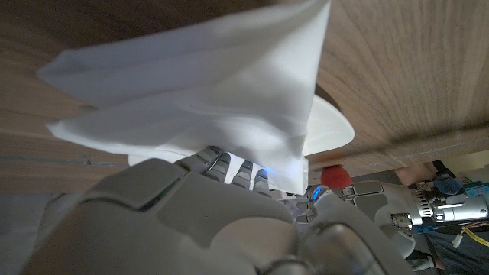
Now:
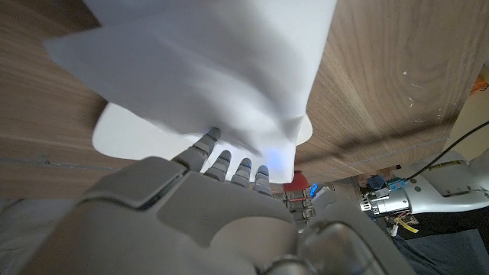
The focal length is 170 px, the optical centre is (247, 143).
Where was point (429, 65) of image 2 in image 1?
out of view
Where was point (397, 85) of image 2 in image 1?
out of view
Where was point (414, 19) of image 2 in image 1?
out of view
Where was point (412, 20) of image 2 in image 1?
out of view
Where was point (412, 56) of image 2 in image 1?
out of view
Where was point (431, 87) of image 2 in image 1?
out of view
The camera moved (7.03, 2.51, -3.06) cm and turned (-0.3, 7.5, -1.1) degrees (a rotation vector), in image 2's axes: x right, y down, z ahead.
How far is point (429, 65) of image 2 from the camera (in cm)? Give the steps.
In image 1: out of view, so can't triangulate
Estimated depth ≈ 18.1 cm
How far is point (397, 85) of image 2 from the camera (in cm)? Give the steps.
In image 1: out of view, so can't triangulate
Estimated depth ≈ 20.3 cm
